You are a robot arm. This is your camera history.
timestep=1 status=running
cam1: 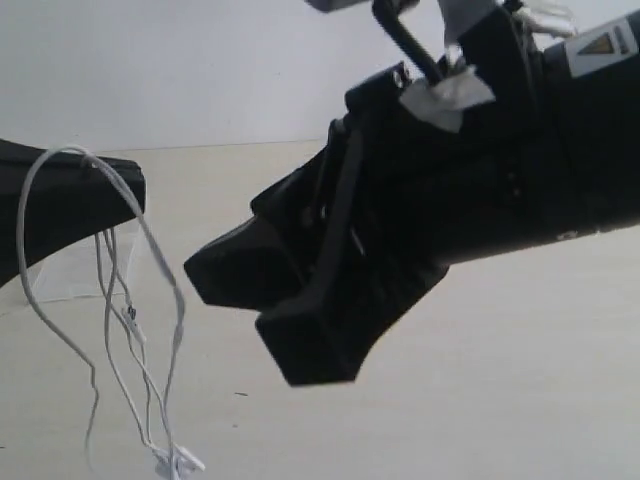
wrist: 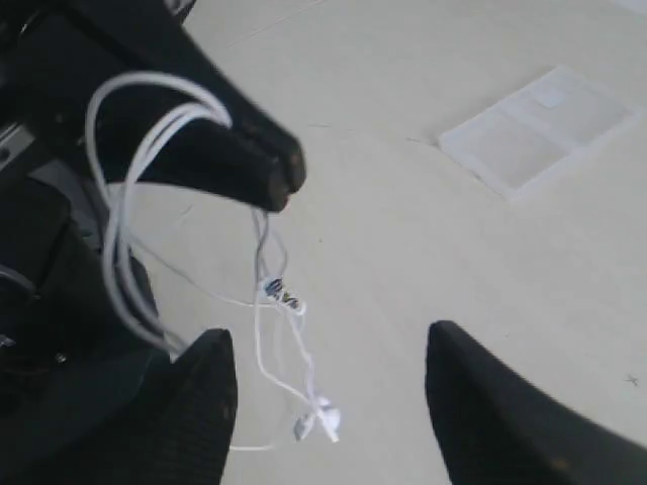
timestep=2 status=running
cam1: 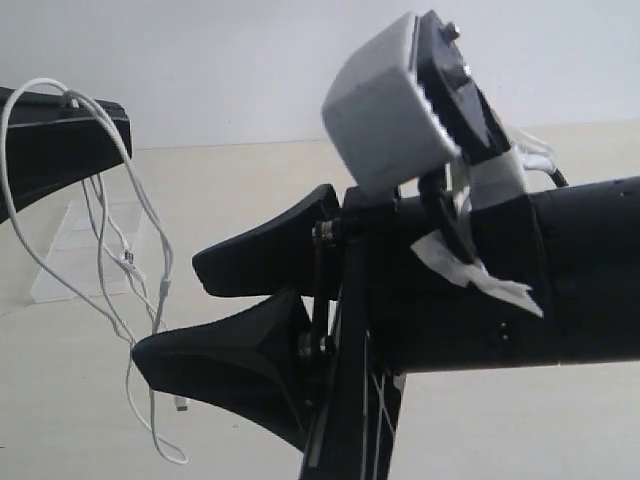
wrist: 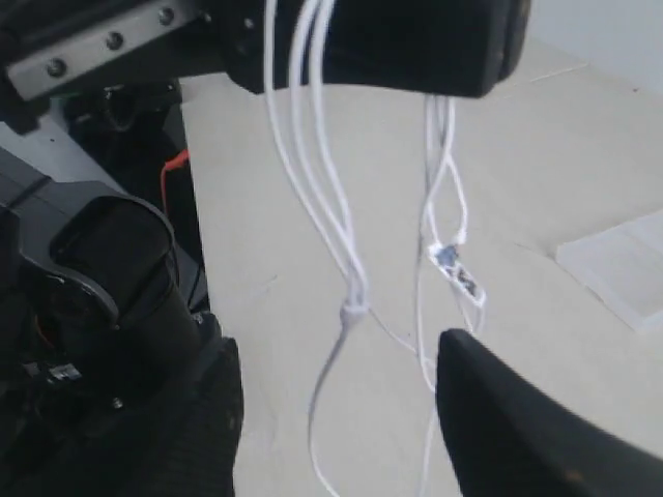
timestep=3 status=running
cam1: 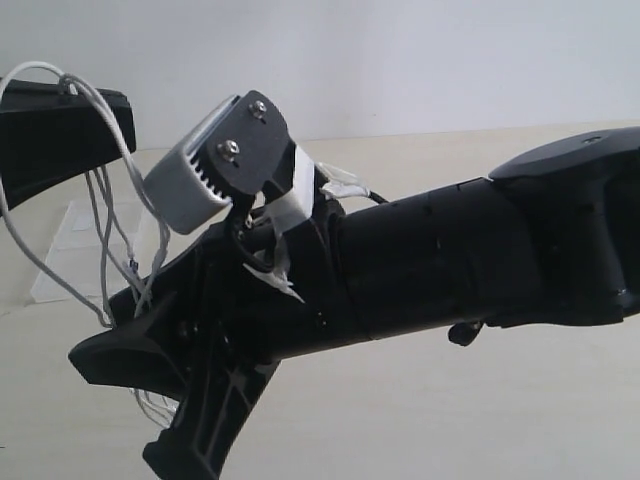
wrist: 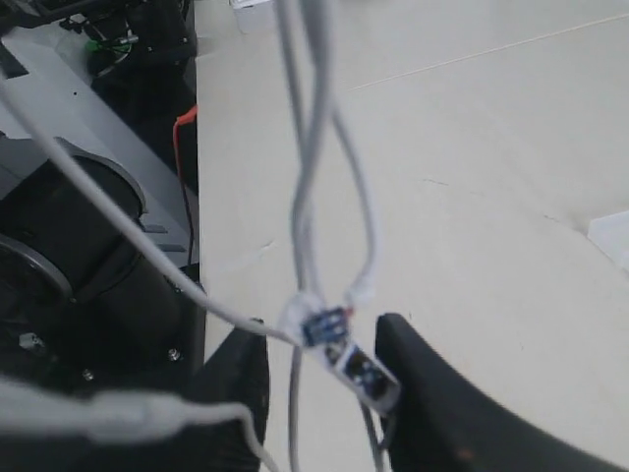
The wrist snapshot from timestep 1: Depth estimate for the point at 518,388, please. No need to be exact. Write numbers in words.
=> Nine centimetres.
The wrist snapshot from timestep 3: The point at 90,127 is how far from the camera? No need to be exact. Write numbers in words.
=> One hundred sixteen centimetres.
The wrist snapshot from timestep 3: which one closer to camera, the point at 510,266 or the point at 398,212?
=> The point at 510,266.
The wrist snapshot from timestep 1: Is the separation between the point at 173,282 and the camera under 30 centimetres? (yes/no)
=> No.
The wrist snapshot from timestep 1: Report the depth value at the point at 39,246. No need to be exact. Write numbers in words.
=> Thirty-nine centimetres.
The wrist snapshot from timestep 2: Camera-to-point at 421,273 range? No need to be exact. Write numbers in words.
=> Fifty-five centimetres.
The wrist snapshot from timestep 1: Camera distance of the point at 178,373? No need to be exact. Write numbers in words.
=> Nine centimetres.
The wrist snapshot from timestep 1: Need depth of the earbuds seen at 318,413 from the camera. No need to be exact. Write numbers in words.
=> Forty-one centimetres.
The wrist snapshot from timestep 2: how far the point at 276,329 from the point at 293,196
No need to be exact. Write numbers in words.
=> Twenty-four centimetres.
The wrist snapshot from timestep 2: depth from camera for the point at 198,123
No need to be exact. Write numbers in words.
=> Ninety-four centimetres.
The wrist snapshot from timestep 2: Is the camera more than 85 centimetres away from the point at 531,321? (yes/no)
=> No.
